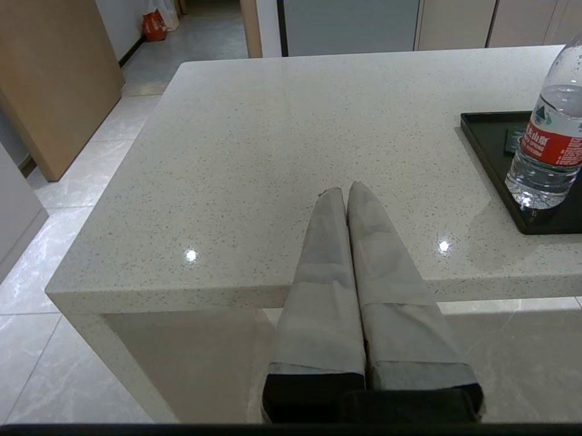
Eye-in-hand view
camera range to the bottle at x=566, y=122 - 35.6 centimetres
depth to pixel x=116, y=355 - 47.7 centimetres
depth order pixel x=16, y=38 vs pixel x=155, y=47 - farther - pixel x=155, y=47
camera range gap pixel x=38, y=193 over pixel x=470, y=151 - 147.4 centimetres
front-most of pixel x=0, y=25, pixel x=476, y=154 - pixel x=476, y=154
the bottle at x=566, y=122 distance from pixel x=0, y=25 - 217.4 centimetres
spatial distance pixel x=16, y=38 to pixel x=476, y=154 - 212.4 centimetres
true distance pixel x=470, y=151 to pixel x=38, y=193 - 211.0 centimetres
